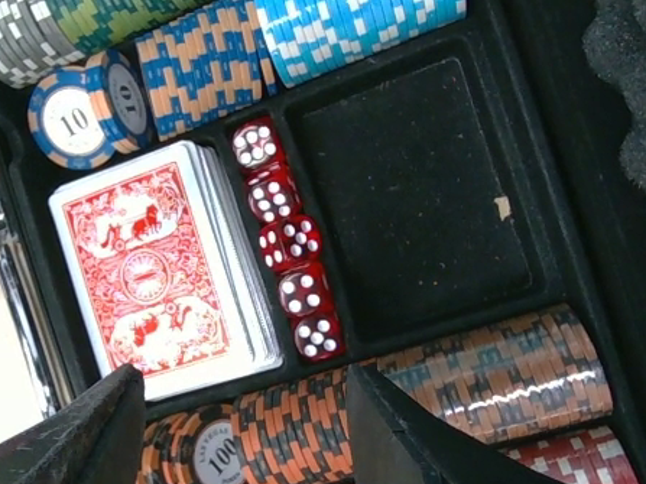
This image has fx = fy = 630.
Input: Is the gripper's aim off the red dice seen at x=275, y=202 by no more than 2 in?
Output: yes
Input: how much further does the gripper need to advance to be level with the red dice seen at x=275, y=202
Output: around 3.8 in
